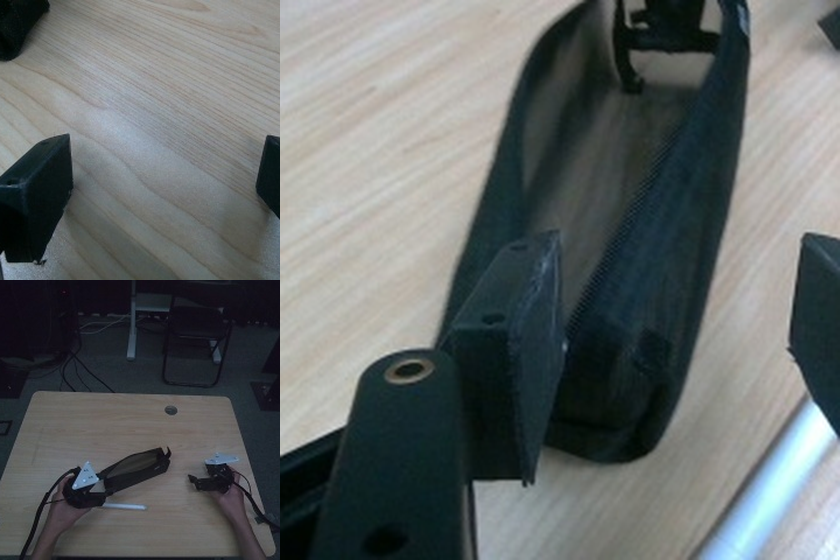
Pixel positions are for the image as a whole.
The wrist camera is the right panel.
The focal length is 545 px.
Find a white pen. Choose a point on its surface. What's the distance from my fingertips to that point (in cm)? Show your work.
Where the fingertips would meet: pixel (676, 296), depth ≈ 11.4 cm
White pen: pixel (781, 473), depth ≈ 16.8 cm
Ahead = object depth − fingertip depth = 16.8 − 11.4 = 5.4 cm
Right of the fingertips ≈ 3.7 cm
Down from the fingertips ≈ 5.9 cm
Total distance = √(ahead² + right² + down²) = √(5.4² + 3.7² + 5.9²) = 8.8 cm
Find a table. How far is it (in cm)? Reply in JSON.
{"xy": [288, 148], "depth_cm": 27.0}
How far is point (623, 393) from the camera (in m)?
0.146
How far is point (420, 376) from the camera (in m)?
0.070
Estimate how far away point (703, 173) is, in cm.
15.1
